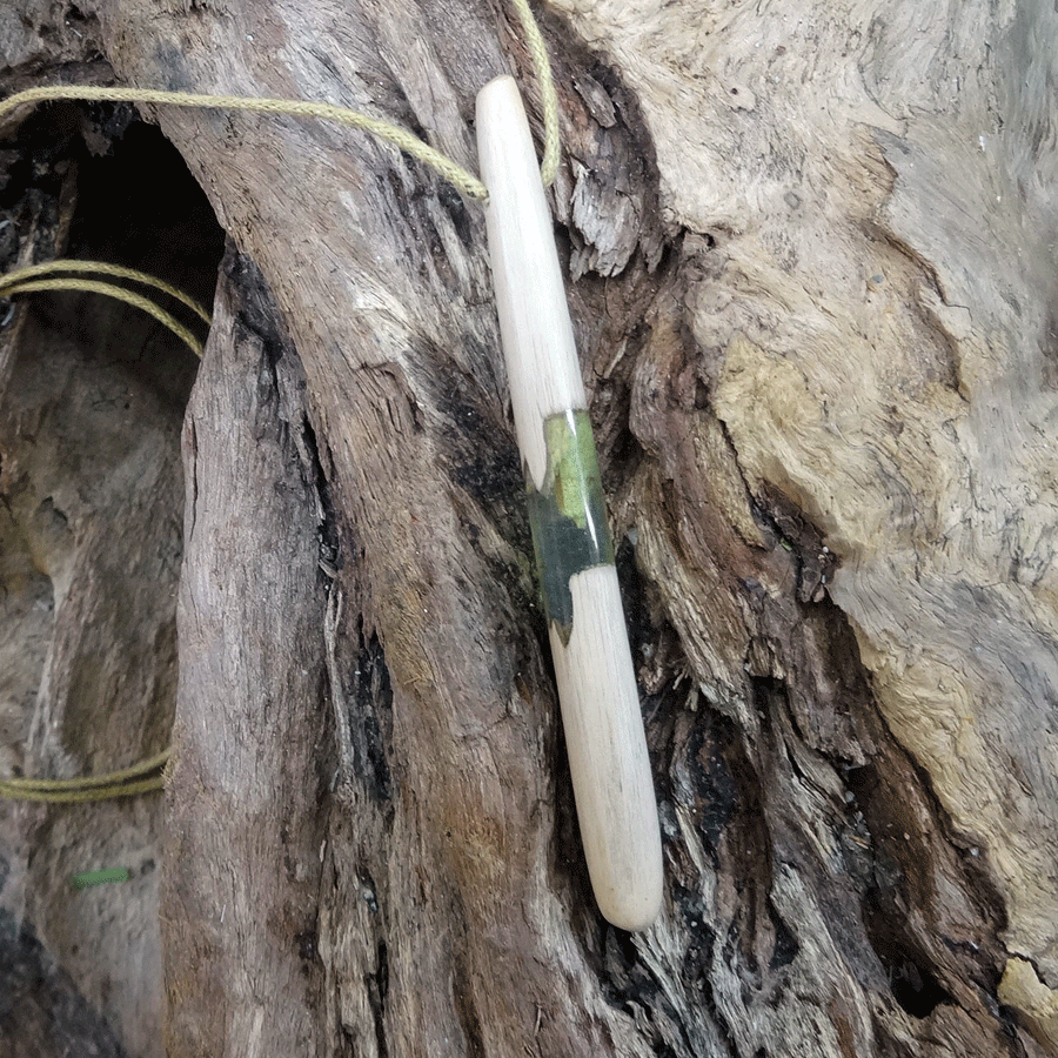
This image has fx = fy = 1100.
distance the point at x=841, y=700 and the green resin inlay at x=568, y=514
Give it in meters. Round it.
0.03 m
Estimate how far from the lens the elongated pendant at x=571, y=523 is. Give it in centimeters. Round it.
11 cm
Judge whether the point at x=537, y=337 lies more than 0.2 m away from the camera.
no
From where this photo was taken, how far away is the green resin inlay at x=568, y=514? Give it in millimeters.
114 mm
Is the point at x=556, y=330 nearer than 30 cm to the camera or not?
yes
